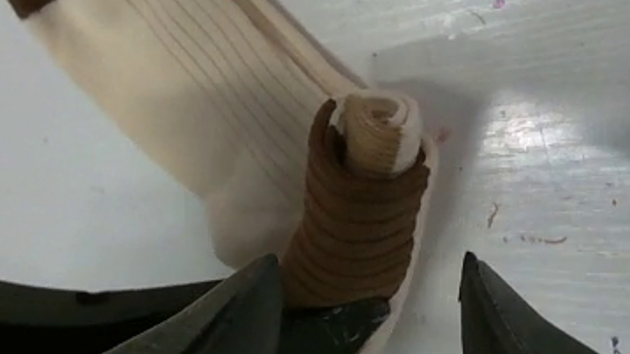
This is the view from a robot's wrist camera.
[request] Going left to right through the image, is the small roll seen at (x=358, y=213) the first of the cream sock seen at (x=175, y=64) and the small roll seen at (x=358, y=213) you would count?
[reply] No
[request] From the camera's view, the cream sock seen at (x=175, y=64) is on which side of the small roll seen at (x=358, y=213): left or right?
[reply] Left
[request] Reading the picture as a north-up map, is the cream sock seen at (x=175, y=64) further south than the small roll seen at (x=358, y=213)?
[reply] No
